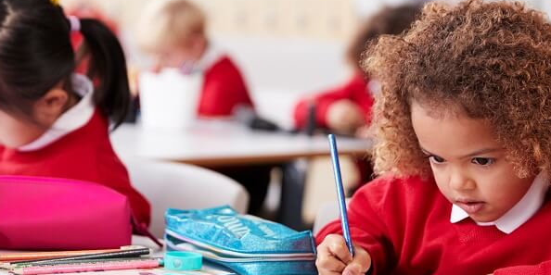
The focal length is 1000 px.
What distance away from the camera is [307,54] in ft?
16.5

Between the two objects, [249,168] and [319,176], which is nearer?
[249,168]

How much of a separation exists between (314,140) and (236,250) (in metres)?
1.78

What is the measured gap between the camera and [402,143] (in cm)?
139

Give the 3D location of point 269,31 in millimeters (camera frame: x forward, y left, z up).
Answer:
(4970, 30, 530)

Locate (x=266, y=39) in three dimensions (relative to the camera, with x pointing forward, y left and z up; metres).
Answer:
(4.98, 0.04, 0.49)

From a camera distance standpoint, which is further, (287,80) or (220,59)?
(287,80)

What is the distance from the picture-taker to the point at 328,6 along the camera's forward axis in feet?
16.4

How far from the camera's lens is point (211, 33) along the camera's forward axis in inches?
193

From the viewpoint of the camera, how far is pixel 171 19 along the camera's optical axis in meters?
3.85

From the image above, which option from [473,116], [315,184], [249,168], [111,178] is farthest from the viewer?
[315,184]

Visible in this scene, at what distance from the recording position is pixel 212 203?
5.88 ft

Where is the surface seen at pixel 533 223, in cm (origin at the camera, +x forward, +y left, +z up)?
(128, -33, -11)

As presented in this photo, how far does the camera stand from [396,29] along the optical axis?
311 centimetres

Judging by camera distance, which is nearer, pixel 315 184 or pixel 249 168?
pixel 249 168

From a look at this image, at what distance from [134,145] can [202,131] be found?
19.5 inches

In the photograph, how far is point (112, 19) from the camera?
472cm

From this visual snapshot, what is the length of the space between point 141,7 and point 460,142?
378cm

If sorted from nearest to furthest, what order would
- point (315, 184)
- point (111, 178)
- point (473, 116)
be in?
point (473, 116) → point (111, 178) → point (315, 184)

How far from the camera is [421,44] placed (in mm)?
1304

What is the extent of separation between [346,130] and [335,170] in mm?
1988

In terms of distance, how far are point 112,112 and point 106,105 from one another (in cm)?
2

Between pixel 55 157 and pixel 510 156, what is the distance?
0.88 metres
